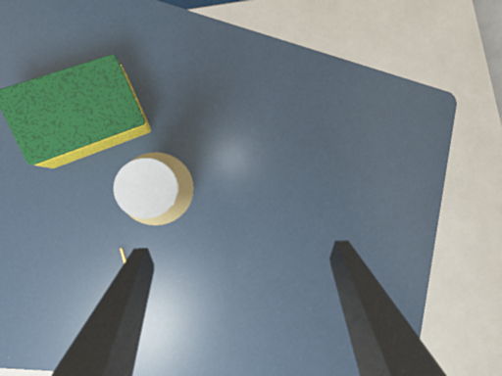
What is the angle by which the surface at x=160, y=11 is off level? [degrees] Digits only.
0
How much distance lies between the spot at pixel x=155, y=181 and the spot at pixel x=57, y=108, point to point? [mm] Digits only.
140
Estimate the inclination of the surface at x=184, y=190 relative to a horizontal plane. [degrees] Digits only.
69
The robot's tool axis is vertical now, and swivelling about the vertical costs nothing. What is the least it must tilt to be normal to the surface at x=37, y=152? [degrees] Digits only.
0
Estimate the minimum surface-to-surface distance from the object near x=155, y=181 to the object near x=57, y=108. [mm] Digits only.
33
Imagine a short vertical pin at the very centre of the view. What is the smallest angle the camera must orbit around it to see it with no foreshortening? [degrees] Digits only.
78
